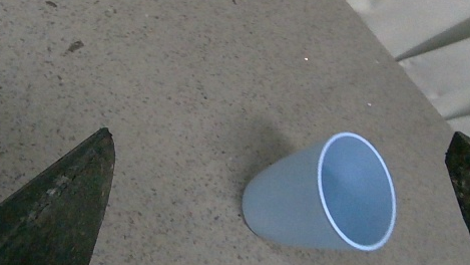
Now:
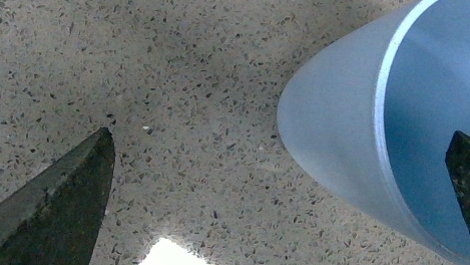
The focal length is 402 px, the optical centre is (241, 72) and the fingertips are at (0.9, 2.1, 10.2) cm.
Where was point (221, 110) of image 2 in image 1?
[213, 195]
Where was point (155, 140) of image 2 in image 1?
[176, 208]
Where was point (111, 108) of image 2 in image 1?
[154, 185]
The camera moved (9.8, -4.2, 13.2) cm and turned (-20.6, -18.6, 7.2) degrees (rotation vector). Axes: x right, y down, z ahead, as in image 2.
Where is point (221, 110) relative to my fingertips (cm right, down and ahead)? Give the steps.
Same point in image 1: (213, 195)
Lens distortion: small
Without the rotation = (213, 195) rotated by (20.6, 18.6, -7.2) degrees = (352, 42)
Shift in x = 352 - 221 = 131 px
Pixels from centre = 352 - 241 = 111 px
Depth = (focal length · move right - pixels from centre · move ahead) / shift = (402 · 9.8 - 111 · 13.2) / 131 = (3939.6 - 1465.2) / 131 = 2474.4 / 131 = 18.9 cm
Right of the camera = (x - centre x) · depth / focal length = (221 - 241) · 18.9 / 402 = -0.9 cm
Down from the camera = (y - centre y) · depth / focal length = (110 - 72) · 18.9 / 402 = 1.8 cm
From the fingertips = (right, down, depth) - fingertips = (-0.9, 1.8, 18.9) - (0.9, 2.1, 10.2) = (-1.8, -0.3, 8.7) cm
Between the fingers? no
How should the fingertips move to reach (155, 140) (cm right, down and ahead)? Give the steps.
Same point in image 1: (176, 208)
Lens distortion: small
Without the rotation = (176, 208) rotated by (20.6, 18.6, -7.2) degrees = (317, 57)
Shift in x = 317 - 155 = 162 px
Pixels from centre = 317 - 241 = 76 px
Depth = (focal length · move right - pixels from centre · move ahead) / shift = (402 · 9.8 - 76 · 13.2) / 162 = (3939.6 - 1003.2) / 162 = 2936.4 / 162 = 18.1 cm
Right of the camera = (x - centre x) · depth / focal length = (155 - 241) · 18.1 / 402 = -3.9 cm
Down from the camera = (y - centre y) · depth / focal length = (140 - 72) · 18.1 / 402 = 3.1 cm
From the fingertips = (right, down, depth) - fingertips = (-3.9, 3.1, 18.1) - (0.9, 2.1, 10.2) = (-4.8, 1.0, 7.9) cm
Between the fingers? no
